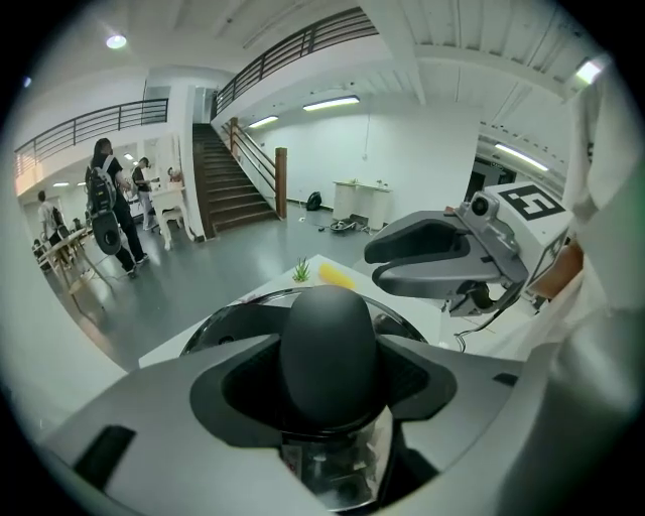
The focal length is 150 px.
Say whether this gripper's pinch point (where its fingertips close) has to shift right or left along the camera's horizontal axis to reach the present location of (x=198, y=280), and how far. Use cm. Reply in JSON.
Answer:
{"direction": "left", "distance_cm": 122.1}

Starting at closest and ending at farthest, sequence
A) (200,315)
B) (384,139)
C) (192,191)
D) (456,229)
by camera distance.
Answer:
(456,229), (200,315), (192,191), (384,139)

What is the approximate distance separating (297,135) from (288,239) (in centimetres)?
317.7

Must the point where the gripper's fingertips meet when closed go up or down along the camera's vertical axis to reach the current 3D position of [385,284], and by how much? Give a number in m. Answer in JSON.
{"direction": "up", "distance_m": 0.034}

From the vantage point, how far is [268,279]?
4.390ft

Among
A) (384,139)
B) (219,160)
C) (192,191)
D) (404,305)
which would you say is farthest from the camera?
(219,160)

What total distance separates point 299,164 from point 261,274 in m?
3.42

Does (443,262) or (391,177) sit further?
(391,177)

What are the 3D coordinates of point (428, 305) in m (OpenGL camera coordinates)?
(0.396, -0.176, -0.502)

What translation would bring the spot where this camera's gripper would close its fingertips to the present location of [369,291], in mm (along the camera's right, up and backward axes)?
(161, -69, -450)

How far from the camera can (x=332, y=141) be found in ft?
9.40

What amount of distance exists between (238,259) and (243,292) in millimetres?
548

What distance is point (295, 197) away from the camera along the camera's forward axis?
13.340 ft

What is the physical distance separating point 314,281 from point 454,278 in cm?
50.8

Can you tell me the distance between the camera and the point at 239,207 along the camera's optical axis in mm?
2373

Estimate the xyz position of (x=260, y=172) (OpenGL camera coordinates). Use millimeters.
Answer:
(-1351, 1831, -2805)

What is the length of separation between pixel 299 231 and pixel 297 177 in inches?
91.12

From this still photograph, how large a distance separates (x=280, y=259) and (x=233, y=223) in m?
1.30

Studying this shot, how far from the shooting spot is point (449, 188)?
200.3 cm

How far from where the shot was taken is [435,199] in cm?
220.1

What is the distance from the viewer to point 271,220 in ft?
8.79

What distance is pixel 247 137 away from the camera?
2.61 m

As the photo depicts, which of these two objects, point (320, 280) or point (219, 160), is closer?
point (320, 280)

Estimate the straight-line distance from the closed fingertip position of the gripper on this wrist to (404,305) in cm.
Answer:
49.5

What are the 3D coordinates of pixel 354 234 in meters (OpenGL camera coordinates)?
(0.478, 0.414, -2.426)

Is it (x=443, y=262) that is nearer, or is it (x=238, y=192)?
(x=443, y=262)

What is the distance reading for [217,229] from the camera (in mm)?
2028
